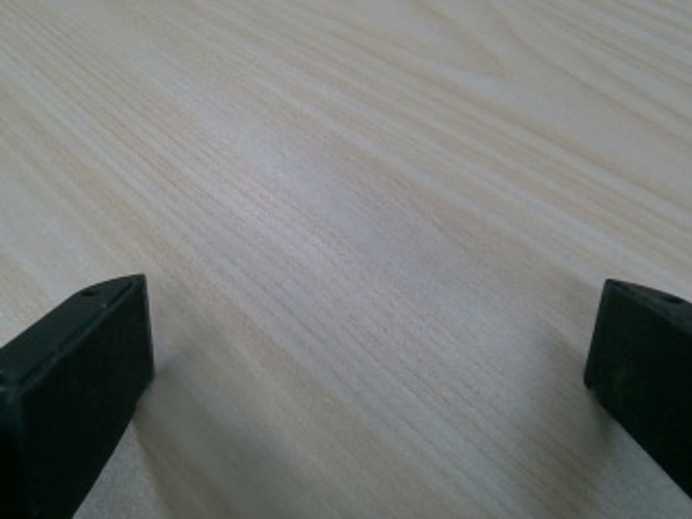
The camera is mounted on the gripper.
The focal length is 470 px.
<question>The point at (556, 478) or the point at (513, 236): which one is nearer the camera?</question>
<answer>It looks like the point at (556, 478) is nearer.</answer>
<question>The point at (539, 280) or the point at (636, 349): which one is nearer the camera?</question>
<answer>It looks like the point at (636, 349) is nearer.</answer>
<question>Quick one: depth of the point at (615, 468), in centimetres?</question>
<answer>Approximately 9.2 centimeters.</answer>
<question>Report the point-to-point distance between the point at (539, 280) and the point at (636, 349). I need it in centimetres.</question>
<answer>That's roughly 3.6 centimeters.</answer>
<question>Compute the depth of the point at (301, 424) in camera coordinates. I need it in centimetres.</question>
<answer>It's roughly 9.4 centimeters from the lens.</answer>
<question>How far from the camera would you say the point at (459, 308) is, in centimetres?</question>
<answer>Around 10.7 centimeters.</answer>
